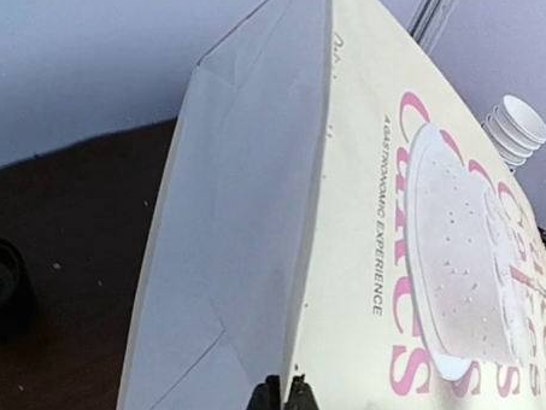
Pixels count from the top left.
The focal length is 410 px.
Judging by eye, the spot at pixel (x=216, y=238) is 0.13 m from the camera.
From the spot at pixel (x=388, y=317) to the spot at pixel (x=139, y=259) it is 0.38 m.
The spot at pixel (x=359, y=216) and the spot at pixel (x=216, y=238) sit about 0.05 m from each other.
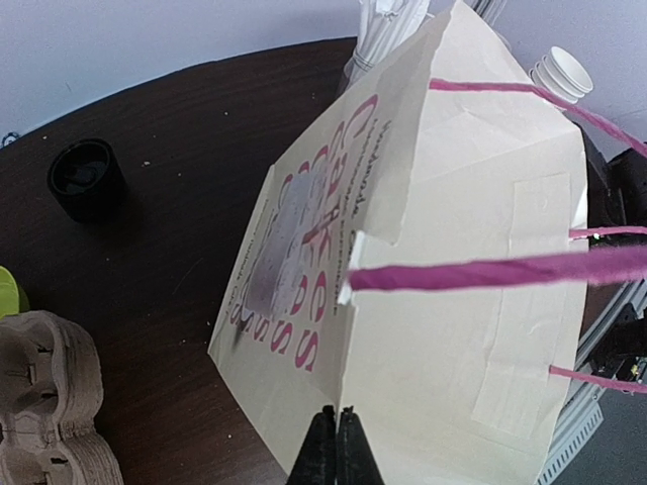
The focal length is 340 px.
Judging by eye, the spot at pixel (x=549, y=57) is 0.37 m from the camera.
From the spot at pixel (x=300, y=452) to the spot at pixel (x=77, y=453) it is 0.27 m.
The spot at pixel (x=602, y=401) and the spot at pixel (x=549, y=57) sit about 0.56 m from each other.
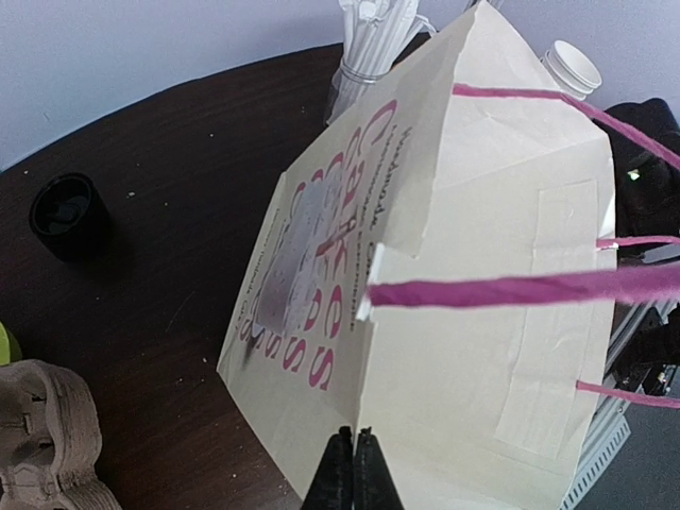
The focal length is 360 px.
Judging by eye, the spot at pixel (x=306, y=118) is 0.50 m from the camera.
From the spot at pixel (x=306, y=118) to the spot at pixel (x=164, y=328) it is 0.35 m.
The spot at pixel (x=288, y=356) and the spot at pixel (x=106, y=308) sit about 0.32 m from each other.
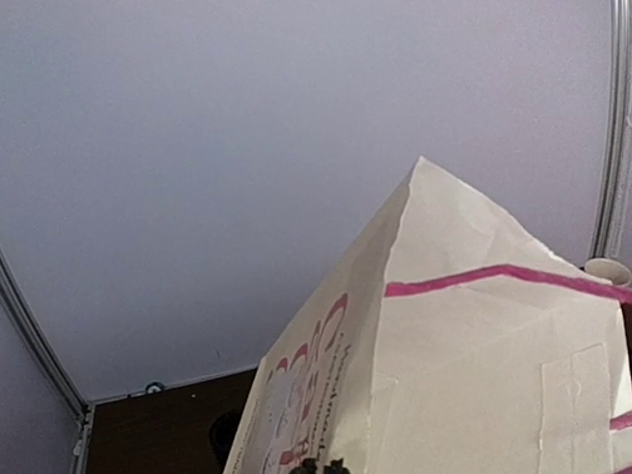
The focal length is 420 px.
Judging by eye, the spot at pixel (x=439, y=6) is 0.58 m from the camera.
From the spot at pixel (x=3, y=420) to the spot at pixel (x=439, y=6) it is 0.91 m.
The spot at pixel (x=115, y=127) and the spot at pixel (x=356, y=47) sit about 0.37 m from each other.
